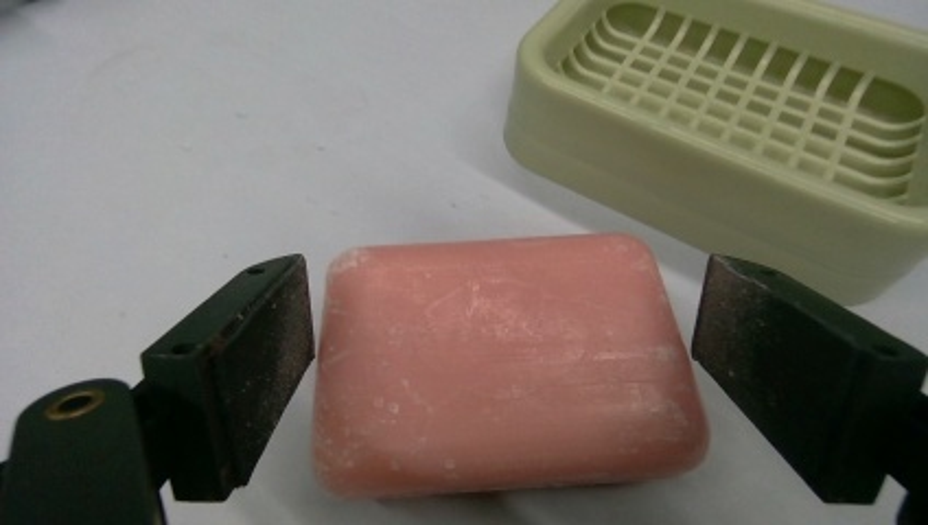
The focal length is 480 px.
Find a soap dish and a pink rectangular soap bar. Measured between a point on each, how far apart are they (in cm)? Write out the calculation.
Soap dish: at (723, 114), depth ≈ 15.0 cm
Pink rectangular soap bar: at (504, 381), depth ≈ 8.5 cm
Difference in the image plane ≈ 10.1 cm
Depth difference = 15.0 - 8.5 = 6.5 cm
Straight-line distance = √(difference in the image plane² + depth difference²) = √(10.1² + 6.5²) = 12.0 cm
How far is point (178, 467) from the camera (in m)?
0.064
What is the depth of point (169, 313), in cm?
13.3
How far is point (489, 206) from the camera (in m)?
0.151
